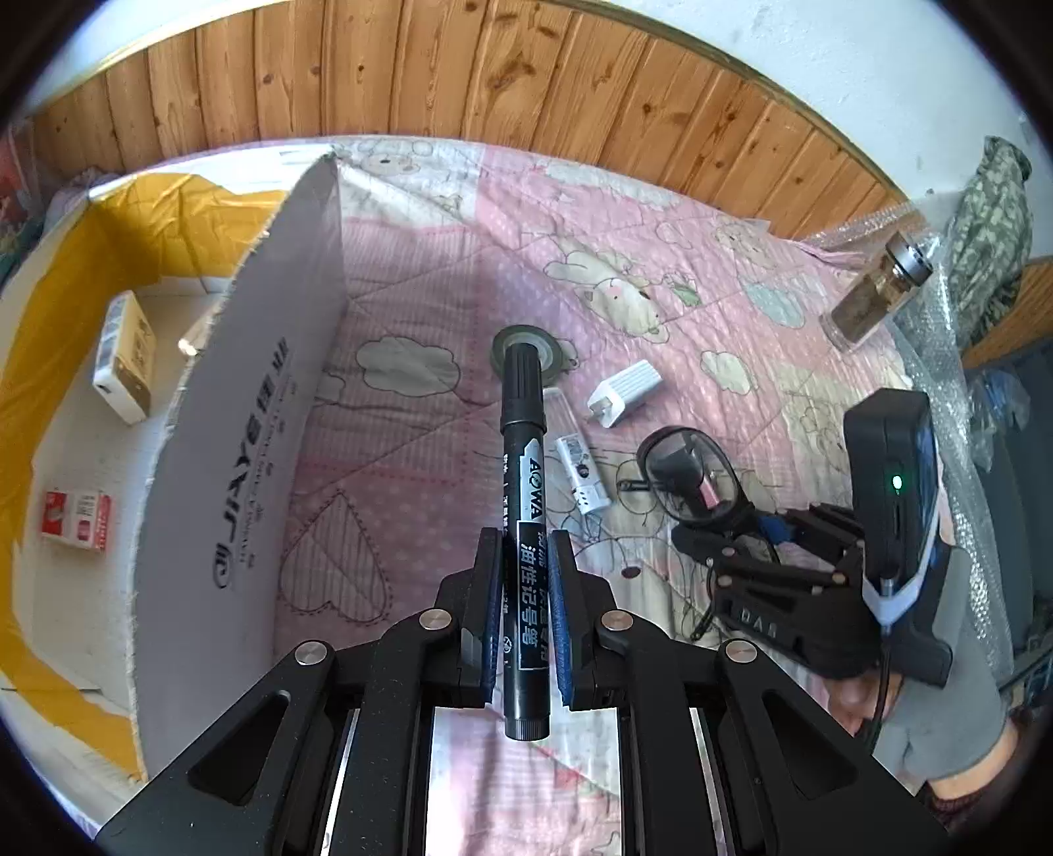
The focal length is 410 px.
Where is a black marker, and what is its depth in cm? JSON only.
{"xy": [524, 608], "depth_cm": 10.8}
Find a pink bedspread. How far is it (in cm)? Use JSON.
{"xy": [462, 239], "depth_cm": 30.9}
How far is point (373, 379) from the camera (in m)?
0.235
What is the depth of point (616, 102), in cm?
35.7
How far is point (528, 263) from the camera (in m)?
0.311
